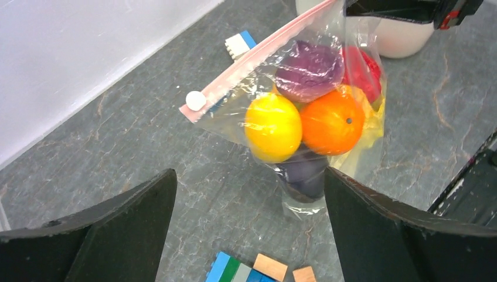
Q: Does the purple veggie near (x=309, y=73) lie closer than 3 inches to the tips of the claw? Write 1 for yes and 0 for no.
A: 0
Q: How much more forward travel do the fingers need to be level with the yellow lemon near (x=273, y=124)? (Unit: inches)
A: 3.8
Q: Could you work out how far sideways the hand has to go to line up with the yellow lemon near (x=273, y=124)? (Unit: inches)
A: 0.9 right
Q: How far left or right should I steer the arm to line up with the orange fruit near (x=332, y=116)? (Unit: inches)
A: 3.5 right
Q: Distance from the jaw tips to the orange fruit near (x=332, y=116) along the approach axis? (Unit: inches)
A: 4.4
